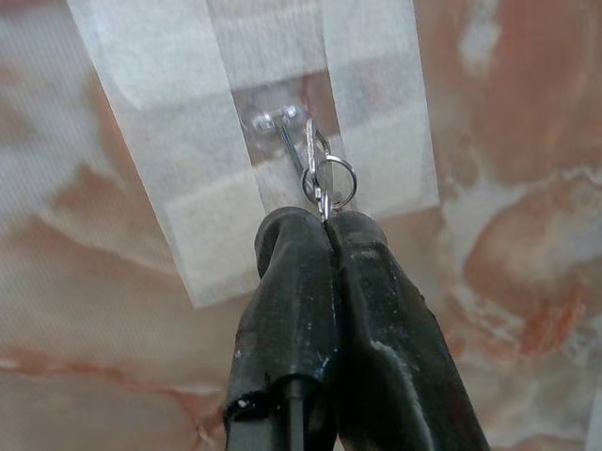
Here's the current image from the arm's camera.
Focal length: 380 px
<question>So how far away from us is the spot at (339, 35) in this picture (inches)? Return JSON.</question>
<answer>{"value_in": 4}</answer>
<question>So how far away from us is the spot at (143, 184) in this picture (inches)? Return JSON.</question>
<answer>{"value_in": 4}</answer>
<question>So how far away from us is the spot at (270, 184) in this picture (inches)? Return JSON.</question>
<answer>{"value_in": 5}</answer>
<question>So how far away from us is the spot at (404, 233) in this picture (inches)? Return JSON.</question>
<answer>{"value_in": 6}</answer>
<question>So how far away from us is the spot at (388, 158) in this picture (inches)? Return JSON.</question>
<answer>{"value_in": 5}</answer>
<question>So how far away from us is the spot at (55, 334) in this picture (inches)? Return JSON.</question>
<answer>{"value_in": 5}</answer>
